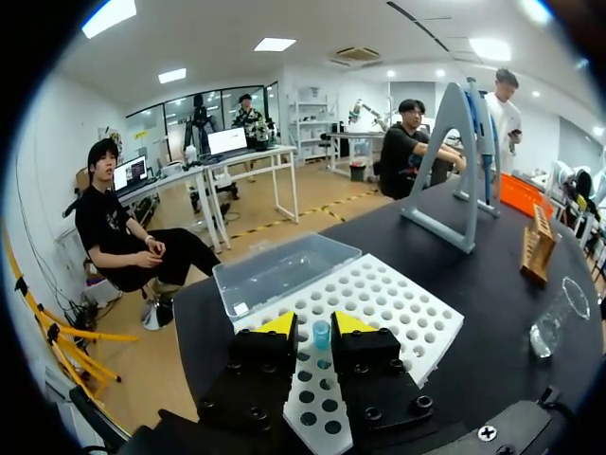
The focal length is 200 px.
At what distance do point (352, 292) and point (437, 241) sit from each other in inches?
9.89

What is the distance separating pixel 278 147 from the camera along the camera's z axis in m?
1.67

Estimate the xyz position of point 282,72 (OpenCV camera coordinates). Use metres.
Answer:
(-0.691, -3.804, 3.453)

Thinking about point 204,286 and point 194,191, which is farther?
point 194,191

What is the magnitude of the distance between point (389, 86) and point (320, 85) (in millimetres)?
2641

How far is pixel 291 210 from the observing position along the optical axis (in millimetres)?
2244

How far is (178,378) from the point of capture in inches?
26.90

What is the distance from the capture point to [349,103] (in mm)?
4496

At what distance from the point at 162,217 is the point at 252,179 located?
1.79 metres

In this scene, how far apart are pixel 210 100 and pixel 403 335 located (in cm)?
597.0

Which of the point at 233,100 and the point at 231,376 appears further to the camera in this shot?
the point at 233,100

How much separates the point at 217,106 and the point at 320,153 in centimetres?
313.7

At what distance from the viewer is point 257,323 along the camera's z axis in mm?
119

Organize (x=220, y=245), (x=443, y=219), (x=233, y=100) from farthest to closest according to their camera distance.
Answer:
(x=233, y=100)
(x=220, y=245)
(x=443, y=219)

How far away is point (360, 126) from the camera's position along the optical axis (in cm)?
483.4

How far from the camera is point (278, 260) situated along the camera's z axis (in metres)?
0.24

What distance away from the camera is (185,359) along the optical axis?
14.3cm

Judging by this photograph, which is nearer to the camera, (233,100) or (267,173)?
(267,173)

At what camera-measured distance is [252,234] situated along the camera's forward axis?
186.5 cm

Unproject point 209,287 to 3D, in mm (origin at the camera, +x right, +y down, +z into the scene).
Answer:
(-136, 67, 235)

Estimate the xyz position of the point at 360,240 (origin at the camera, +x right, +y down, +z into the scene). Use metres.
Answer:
(0.077, 0.005, 0.317)

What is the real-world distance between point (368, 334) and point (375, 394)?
0.106 ft

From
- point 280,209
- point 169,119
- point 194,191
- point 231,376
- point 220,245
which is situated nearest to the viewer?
point 231,376
